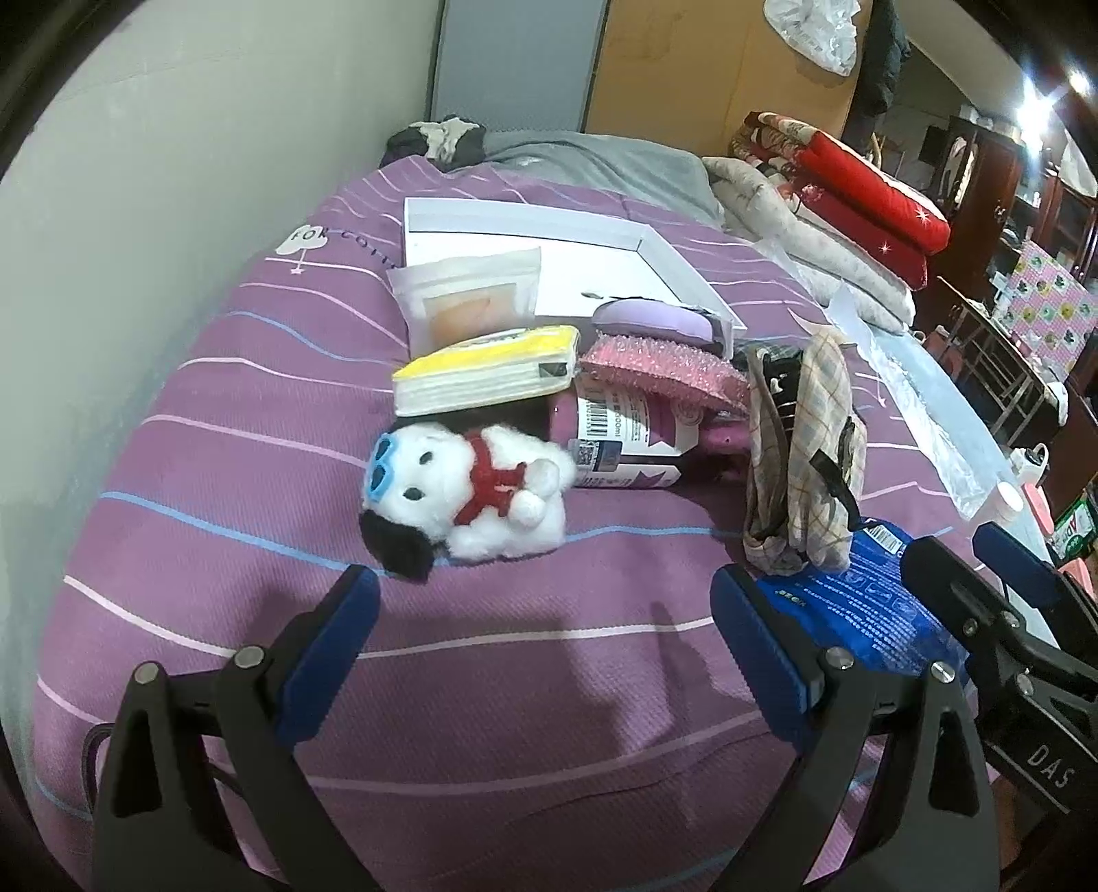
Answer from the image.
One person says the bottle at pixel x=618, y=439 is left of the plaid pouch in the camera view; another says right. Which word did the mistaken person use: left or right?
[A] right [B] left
[A] right
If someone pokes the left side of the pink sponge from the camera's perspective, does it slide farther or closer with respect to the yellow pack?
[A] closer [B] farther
[B] farther
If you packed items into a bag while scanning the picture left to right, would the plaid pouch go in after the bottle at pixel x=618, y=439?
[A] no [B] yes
[B] yes
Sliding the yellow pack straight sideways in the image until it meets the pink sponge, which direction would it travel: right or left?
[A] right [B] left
[A] right
